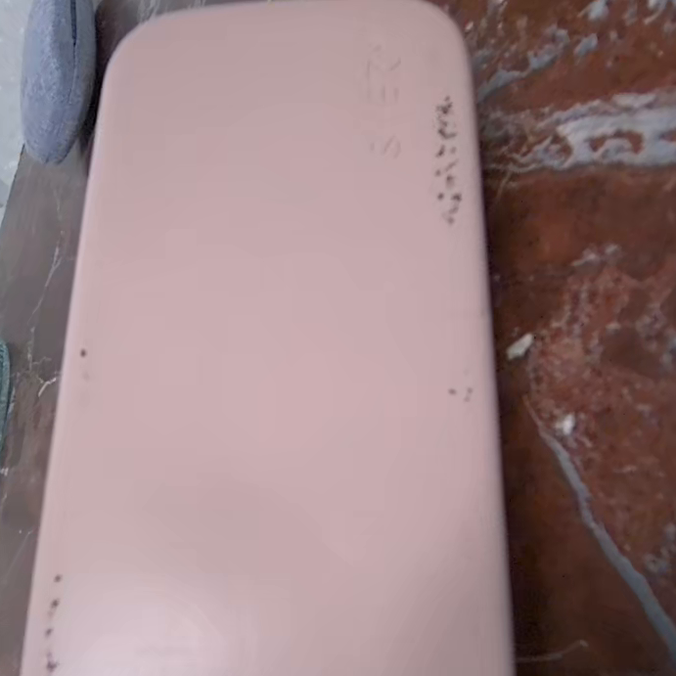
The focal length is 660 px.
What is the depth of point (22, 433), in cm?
39.5
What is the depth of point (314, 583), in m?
0.082
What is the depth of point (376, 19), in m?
0.103
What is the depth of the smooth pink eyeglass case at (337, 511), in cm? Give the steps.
True size ~ 5.9 cm
Edges: (44, 511), (501, 511)
Size in the image = 501 - 44 = 457 px
Distance from the camera = focal length * true size / size in the image = 660 * 5.9 / 457 = 8.5 cm
